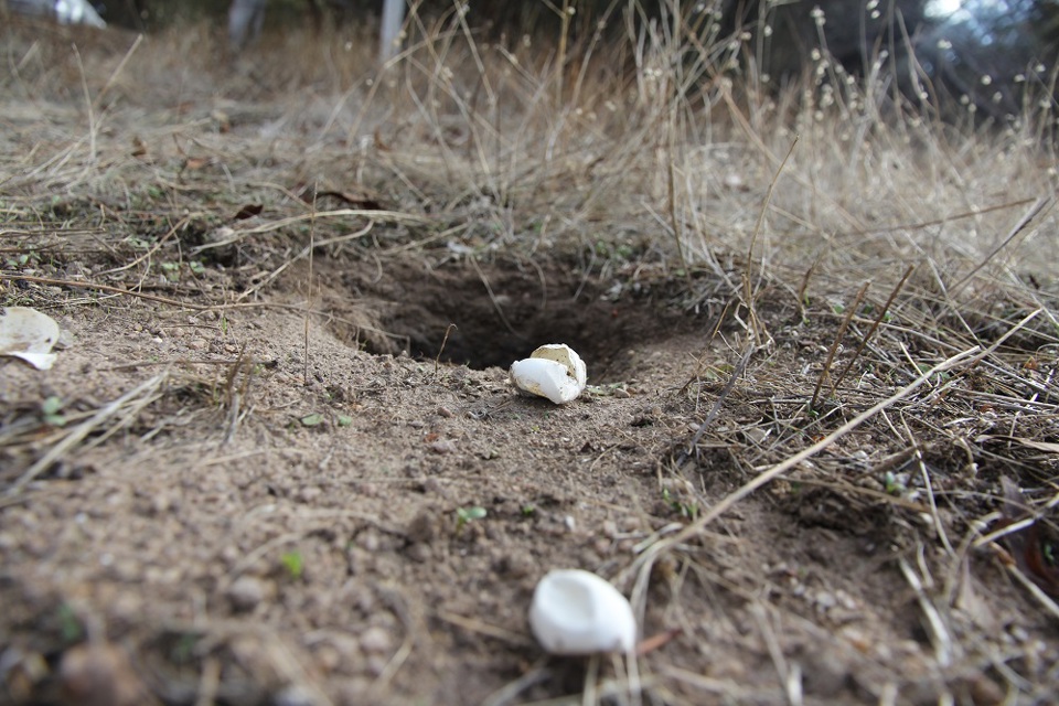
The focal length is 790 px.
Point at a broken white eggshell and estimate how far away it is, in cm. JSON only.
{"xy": [580, 614], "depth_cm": 20.3}
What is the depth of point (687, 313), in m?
0.412
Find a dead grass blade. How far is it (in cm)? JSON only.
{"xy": [772, 475], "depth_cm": 26.0}
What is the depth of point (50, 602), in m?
0.188
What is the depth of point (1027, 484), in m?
0.273
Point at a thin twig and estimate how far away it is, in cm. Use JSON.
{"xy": [837, 342], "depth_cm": 28.8}
